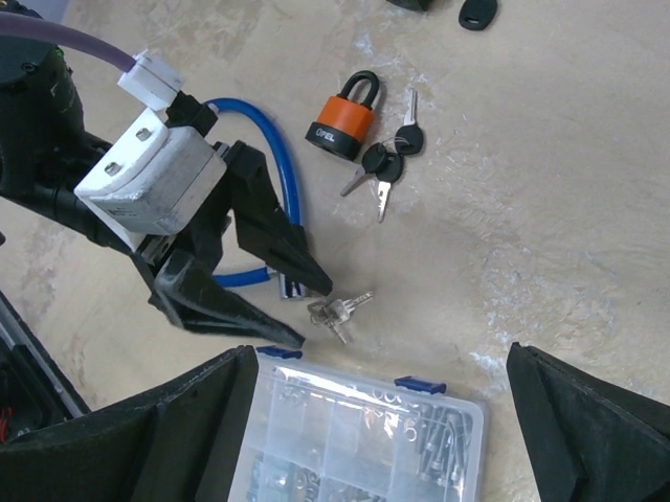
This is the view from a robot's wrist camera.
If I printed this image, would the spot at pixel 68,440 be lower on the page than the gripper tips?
Yes.
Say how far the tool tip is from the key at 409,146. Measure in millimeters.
It's 233 mm.
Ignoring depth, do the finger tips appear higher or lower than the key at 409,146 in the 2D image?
In the 2D image, the finger tips appear lower than the key at 409,146.
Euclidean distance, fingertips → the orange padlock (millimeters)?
Approximately 253 mm.
